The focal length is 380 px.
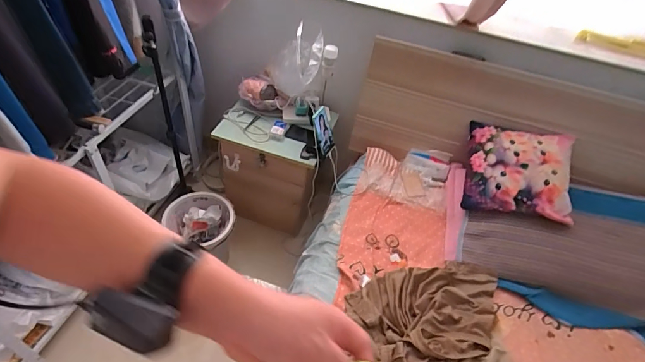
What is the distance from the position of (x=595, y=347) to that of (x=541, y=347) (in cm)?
15.8

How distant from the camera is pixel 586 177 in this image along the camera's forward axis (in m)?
1.333

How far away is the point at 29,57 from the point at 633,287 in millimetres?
1616

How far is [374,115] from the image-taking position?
1.533 meters

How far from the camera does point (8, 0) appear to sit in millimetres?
721

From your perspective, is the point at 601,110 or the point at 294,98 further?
the point at 294,98

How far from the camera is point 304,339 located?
28.9 cm

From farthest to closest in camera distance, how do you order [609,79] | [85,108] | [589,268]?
[609,79] > [589,268] > [85,108]

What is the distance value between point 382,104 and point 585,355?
1024 millimetres

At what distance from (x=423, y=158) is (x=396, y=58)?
38.6 centimetres

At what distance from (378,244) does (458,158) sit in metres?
0.495

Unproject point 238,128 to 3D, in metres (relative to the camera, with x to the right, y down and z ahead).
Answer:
(-0.327, -0.205, 1.463)

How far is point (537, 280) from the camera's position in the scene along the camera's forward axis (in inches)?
44.91

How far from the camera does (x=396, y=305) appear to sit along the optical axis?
1.042 metres

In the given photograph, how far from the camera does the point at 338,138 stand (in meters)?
1.632

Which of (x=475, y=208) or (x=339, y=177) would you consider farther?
(x=339, y=177)

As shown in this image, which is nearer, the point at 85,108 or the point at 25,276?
the point at 85,108

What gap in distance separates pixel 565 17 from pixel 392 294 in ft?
3.341

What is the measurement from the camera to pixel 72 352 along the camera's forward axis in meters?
1.227

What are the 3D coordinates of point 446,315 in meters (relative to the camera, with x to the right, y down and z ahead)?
(0.338, 0.366, 1.031)

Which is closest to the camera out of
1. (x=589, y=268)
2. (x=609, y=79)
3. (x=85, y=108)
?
(x=85, y=108)

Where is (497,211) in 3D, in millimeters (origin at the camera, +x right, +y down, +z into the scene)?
(554, 96, 1202)

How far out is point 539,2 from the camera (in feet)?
3.786
